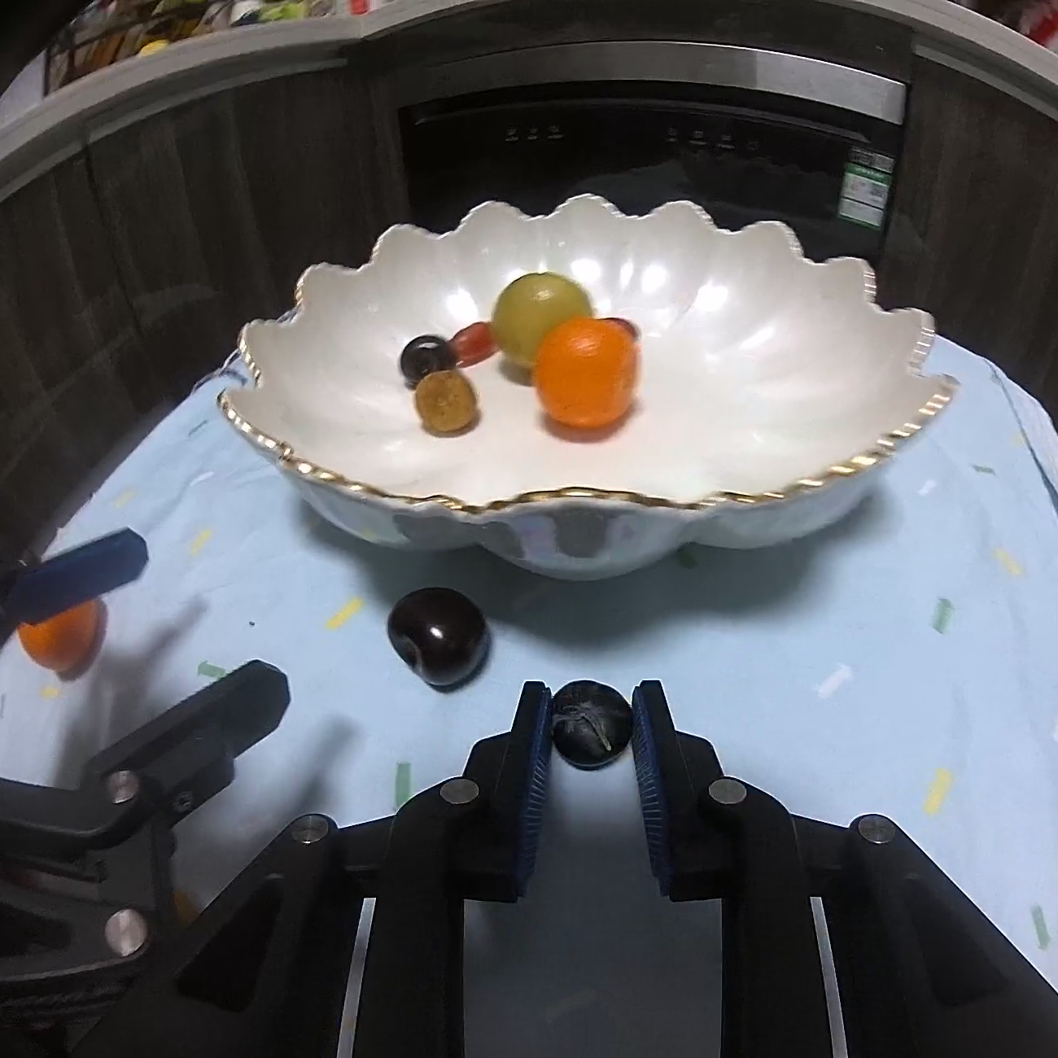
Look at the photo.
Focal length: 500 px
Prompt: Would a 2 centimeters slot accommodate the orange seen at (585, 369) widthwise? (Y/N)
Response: N

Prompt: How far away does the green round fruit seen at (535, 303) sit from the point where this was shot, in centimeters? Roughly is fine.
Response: 19 centimeters

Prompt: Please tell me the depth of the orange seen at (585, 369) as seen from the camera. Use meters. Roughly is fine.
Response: 0.17 meters

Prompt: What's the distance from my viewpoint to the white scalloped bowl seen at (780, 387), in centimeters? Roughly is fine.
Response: 21 centimeters

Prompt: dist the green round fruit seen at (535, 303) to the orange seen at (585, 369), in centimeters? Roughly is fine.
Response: 5 centimeters

